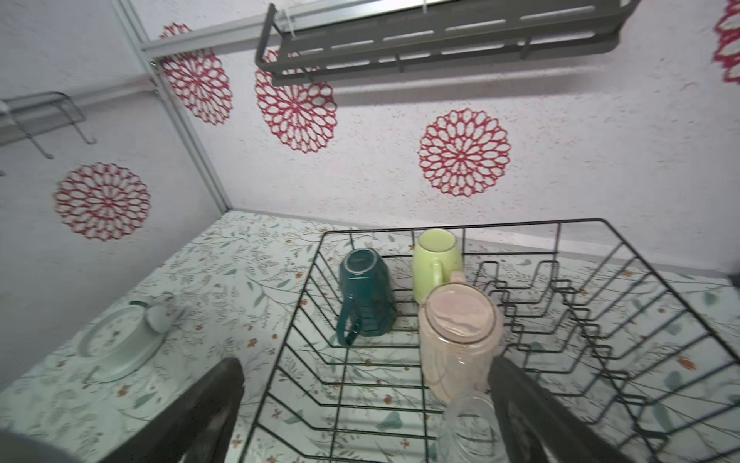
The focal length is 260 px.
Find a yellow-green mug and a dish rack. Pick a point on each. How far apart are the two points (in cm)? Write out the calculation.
Yellow-green mug: pixel (438, 254), depth ≈ 36.6 cm
Dish rack: pixel (607, 336), depth ≈ 36.9 cm
Offset in the image plane ≈ 26.8 cm
Depth offset = 36.9 - 36.6 = 0.3 cm
Straight-line distance = sqrt(offset in the image plane^2 + depth offset^2) = sqrt(26.8^2 + 0.3^2) = 26.8 cm
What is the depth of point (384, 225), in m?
0.680
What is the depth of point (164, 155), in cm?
71.1
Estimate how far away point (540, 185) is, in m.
0.485
